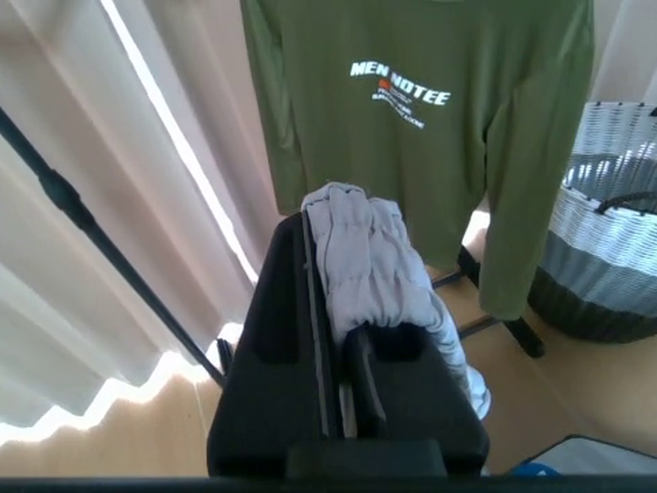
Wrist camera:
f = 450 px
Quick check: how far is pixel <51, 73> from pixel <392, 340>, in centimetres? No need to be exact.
75 centimeters

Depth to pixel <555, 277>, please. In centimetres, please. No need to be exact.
106 centimeters

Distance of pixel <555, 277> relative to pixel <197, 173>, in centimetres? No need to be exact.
81 centimeters

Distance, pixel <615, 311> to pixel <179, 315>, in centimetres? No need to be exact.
99 centimeters

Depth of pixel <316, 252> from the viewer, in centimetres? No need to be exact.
10 centimeters

